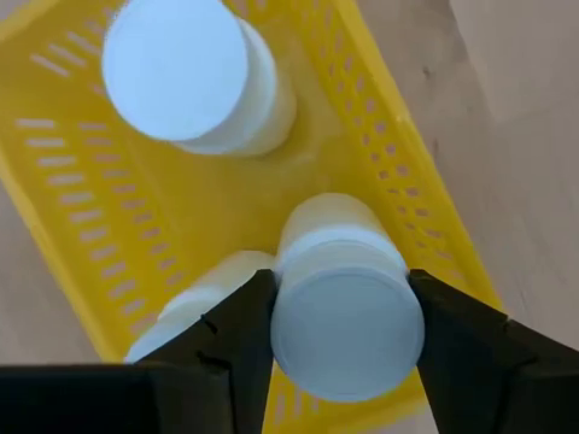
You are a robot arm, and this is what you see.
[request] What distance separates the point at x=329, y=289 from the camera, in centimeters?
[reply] roughly 8.1 centimeters
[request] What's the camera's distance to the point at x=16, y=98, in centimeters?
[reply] roughly 12.2 centimeters
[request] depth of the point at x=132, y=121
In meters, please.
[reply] roughly 0.087 meters
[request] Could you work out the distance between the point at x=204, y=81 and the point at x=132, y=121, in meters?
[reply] roughly 0.018 meters
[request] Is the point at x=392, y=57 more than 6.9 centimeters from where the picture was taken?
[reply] yes
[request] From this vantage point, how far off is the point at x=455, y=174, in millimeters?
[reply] roughly 150 millimeters
